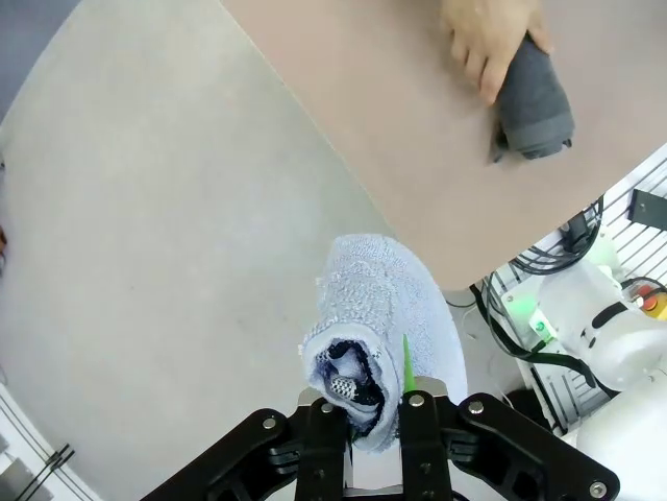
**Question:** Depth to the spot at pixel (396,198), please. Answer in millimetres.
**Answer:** 454 mm

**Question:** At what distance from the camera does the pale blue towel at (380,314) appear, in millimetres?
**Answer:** 125 mm

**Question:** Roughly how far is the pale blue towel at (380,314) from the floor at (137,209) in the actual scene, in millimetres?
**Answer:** 1603 mm

